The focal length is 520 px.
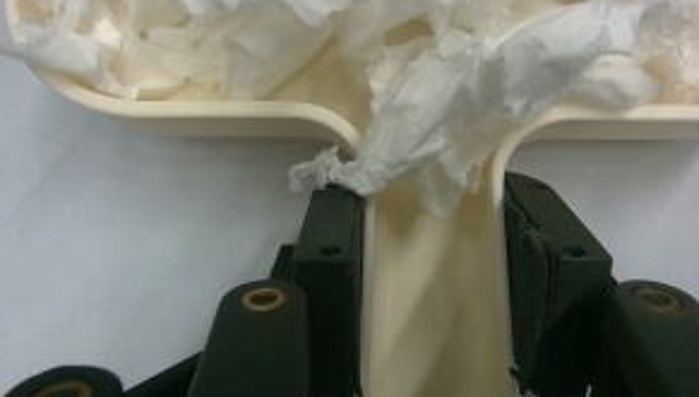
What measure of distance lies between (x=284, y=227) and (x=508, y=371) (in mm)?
67

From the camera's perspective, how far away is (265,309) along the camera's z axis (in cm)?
6.8

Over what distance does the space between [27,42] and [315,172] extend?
54 millimetres

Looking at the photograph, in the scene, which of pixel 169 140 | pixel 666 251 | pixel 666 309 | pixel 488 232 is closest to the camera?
pixel 666 309

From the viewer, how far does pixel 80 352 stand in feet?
0.406

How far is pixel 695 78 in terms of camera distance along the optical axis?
0.327 ft

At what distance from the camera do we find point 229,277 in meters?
0.126

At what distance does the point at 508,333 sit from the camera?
0.265 ft

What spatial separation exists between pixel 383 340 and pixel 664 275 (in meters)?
0.071

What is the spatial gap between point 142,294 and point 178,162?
0.035 m

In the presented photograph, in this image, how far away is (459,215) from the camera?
9.4cm

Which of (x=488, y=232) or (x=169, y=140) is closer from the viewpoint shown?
(x=488, y=232)

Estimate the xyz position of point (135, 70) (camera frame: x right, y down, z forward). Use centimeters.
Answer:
(-3.9, -2.4, 9.9)

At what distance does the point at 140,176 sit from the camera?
139 mm

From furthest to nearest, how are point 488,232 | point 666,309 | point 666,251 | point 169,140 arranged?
point 169,140 > point 666,251 > point 488,232 > point 666,309

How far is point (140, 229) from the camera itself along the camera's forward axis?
0.134 metres

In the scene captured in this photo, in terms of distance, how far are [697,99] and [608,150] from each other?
0.083 ft

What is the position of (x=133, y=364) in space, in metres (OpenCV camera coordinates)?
(-0.049, 0.038, 0.121)

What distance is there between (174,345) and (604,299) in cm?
9.4

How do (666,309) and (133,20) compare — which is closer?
(666,309)

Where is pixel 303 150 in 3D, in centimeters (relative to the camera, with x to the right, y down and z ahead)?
(-1.1, -1.2, 12.8)

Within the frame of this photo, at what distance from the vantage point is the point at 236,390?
5.5 cm

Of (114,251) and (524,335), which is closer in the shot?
(524,335)
